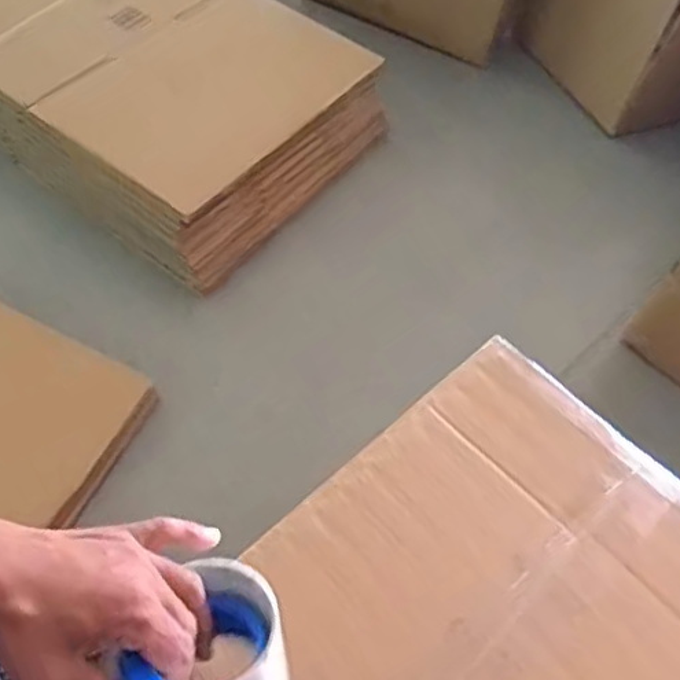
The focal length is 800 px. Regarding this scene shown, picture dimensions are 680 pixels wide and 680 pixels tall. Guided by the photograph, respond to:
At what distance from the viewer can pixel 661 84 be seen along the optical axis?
1.262m

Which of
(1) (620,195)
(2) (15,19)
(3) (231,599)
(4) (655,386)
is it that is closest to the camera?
(3) (231,599)

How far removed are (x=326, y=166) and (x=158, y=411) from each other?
45.3 centimetres

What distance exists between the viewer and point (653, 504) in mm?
671

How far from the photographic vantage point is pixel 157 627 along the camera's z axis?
41.1 cm

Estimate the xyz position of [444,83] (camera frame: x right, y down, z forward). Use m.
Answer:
(0.195, -0.487, 1.492)

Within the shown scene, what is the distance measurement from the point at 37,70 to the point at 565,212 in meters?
0.853

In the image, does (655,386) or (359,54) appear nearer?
(655,386)

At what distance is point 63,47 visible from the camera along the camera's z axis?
1095 millimetres

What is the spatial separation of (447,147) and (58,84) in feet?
2.530

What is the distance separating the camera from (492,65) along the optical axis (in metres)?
1.466

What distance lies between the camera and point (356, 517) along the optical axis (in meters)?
0.638

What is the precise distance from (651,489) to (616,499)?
3.2 centimetres

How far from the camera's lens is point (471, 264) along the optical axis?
1136 millimetres

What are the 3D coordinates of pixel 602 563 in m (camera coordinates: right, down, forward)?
(0.193, 0.164, 0.633)

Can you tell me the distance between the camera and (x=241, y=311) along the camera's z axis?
3.528ft

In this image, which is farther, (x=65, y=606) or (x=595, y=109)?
(x=595, y=109)

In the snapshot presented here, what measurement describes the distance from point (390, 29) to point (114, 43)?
56.5 cm

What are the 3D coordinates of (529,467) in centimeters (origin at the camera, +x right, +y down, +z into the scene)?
(15.2, 10.2, 67.9)

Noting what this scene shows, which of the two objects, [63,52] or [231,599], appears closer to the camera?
[231,599]

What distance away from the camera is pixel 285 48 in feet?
3.808

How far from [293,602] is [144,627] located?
20.1 centimetres

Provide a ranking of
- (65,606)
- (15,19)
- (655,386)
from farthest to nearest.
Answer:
(15,19), (655,386), (65,606)
